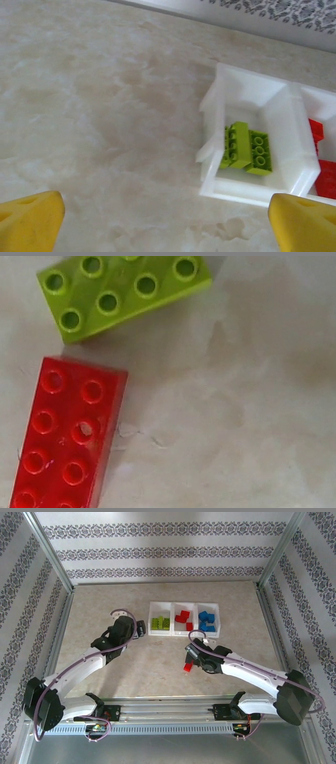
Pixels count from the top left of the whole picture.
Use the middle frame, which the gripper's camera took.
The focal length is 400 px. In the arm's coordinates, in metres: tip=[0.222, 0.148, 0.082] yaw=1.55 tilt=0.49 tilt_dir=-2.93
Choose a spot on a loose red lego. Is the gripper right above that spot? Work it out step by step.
Loose red lego: at (68, 442)
Going straight down, the gripper lands at: (191, 418)
Error right in the picture ≈ -0.048 m
Error up in the picture ≈ -0.007 m
Picture right, in the arm's axes = (cos(yaw), sin(yaw)) = (cos(1.55), sin(1.55)) = (0.021, 1.000)
Picture up, in the arm's axes = (-sin(yaw), cos(yaw)) = (-1.000, 0.021)
Move = error right × picture right + error up × picture up = -0.048 × (0.021, 1.000) + (-0.007) × (-1.000, 0.021) = (0.006, -0.048) m
Target = tip + move = (0.222, 0.148) + (0.006, -0.048) = (0.228, 0.100) m
Distance to move = √(0.006² + (-0.048)²) = 0.048 m
Lined up (within 0.02 m)? 0.048 ≥ 0.02, so no
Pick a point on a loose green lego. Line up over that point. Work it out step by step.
Loose green lego: at (125, 273)
Going straight down, the gripper lands at: (191, 418)
Error right in the picture ≈ -0.024 m
Error up in the picture ≈ 0.059 m
Picture right, in the arm's axes = (cos(yaw), sin(yaw)) = (cos(1.55), sin(1.55)) = (0.021, 1.000)
Picture up, in the arm's axes = (-sin(yaw), cos(yaw)) = (-1.000, 0.021)
Move = error right × picture right + error up × picture up = -0.024 × (0.021, 1.000) + 0.059 × (-1.000, 0.021) = (-0.060, -0.023) m
Target = tip + move = (0.222, 0.148) + (-0.060, -0.023) = (0.162, 0.125) m
Distance to move = √((-0.060)² + (-0.023)²) = 0.064 m
Lined up before the move (within 0.02 m)? 0.064 ≥ 0.02, so no
